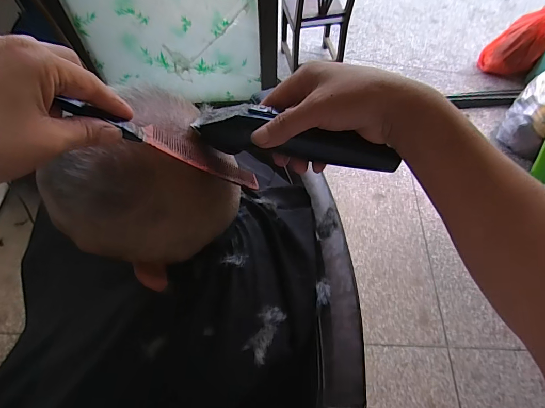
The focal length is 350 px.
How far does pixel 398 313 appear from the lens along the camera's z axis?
1321 mm

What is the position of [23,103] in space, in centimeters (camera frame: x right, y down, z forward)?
(-12.0, -4.9, 17.0)

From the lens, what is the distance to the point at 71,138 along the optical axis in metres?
0.202

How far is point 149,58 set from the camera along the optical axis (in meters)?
1.513

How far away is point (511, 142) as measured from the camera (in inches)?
63.76

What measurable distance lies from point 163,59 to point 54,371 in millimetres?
1296

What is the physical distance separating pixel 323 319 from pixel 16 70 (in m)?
0.443

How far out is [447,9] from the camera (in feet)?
7.519

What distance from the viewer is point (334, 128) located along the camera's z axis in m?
0.263

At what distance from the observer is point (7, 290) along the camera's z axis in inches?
52.73

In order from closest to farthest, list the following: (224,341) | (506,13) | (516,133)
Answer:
(224,341)
(516,133)
(506,13)

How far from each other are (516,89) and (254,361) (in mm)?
2071

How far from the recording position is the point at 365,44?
2.080 m

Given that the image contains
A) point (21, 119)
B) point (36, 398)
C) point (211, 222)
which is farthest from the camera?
point (36, 398)

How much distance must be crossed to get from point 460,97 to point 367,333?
1.304 meters

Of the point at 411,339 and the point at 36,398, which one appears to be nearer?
the point at 36,398

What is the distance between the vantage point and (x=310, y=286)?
1.668 feet

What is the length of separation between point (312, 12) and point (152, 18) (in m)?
0.734

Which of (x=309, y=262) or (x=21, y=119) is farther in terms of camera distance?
(x=309, y=262)

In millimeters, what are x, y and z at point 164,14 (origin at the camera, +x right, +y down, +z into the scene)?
(-413, -728, 1353)

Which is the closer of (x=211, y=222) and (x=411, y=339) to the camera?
(x=211, y=222)

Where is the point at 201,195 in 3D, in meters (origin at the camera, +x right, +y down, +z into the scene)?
(-0.060, -0.007, 0.298)

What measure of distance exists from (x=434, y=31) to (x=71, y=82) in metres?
2.492
